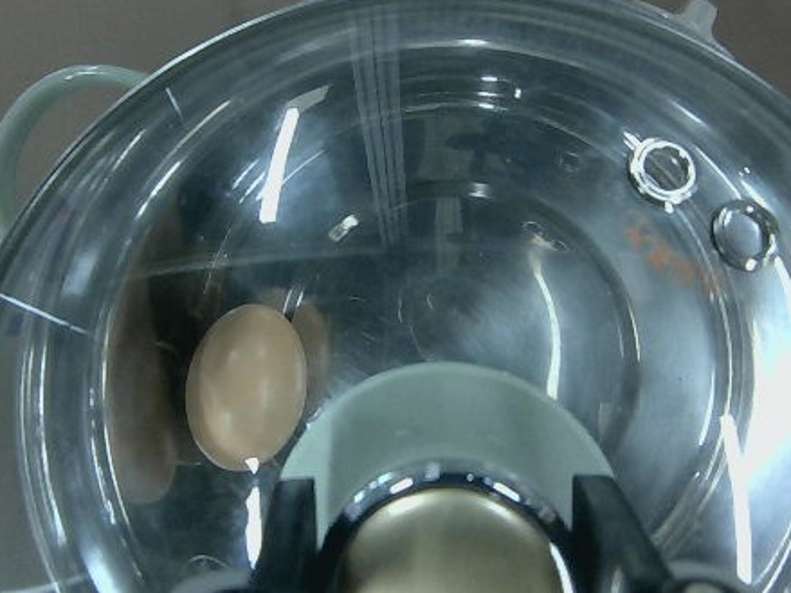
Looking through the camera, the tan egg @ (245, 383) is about 28.0 cm away.
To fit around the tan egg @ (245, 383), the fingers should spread 4.1 cm.
